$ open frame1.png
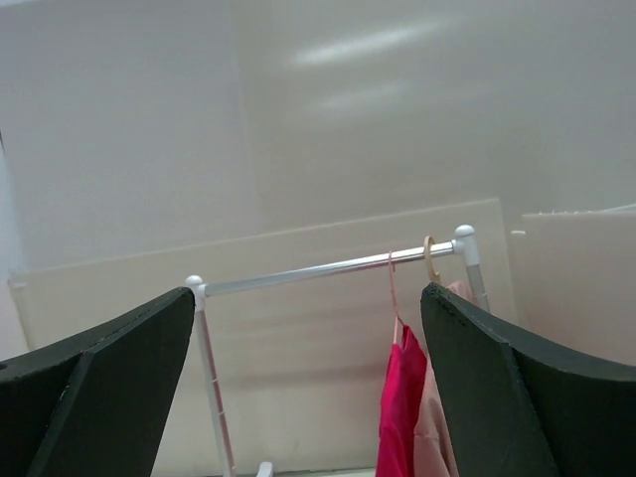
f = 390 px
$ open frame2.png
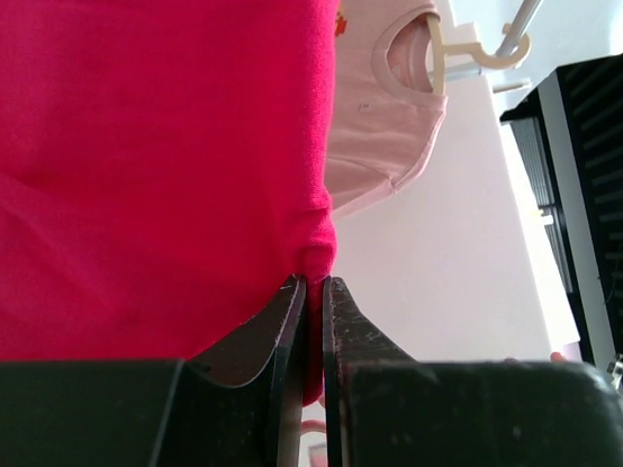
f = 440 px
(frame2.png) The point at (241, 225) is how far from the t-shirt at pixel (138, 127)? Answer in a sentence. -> The direct distance between the t-shirt at pixel (138, 127) and the point at (241, 225) works out to 57 millimeters.
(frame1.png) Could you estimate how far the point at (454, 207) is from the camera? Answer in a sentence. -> Measured from the camera, the point at (454, 207) is 846 millimeters away.
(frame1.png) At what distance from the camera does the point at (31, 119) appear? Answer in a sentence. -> The camera sees the point at (31, 119) at a depth of 1017 millimeters.
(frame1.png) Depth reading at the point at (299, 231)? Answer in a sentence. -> The point at (299, 231) is at a depth of 880 millimeters.
